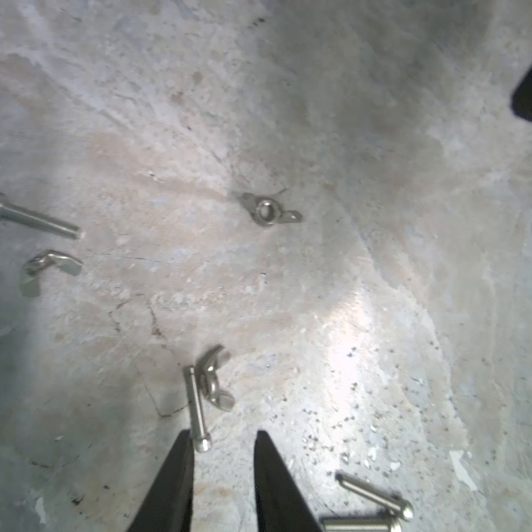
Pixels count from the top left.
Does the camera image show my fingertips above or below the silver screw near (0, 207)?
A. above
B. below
B
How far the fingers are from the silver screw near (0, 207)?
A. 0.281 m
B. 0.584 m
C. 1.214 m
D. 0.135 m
D
